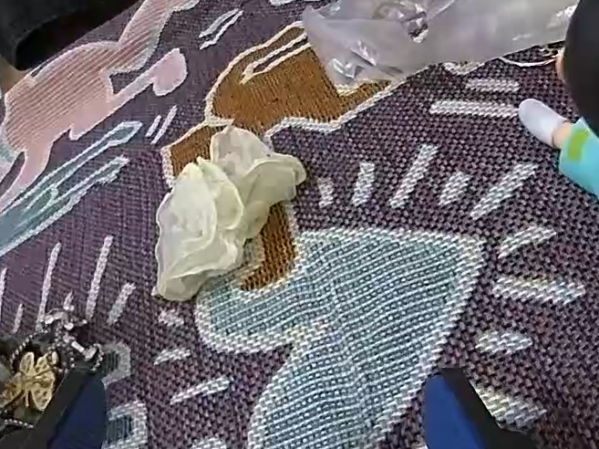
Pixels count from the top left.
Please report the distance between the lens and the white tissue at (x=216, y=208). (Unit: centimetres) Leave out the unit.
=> 21.6
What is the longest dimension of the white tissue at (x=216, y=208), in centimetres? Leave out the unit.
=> 8.3
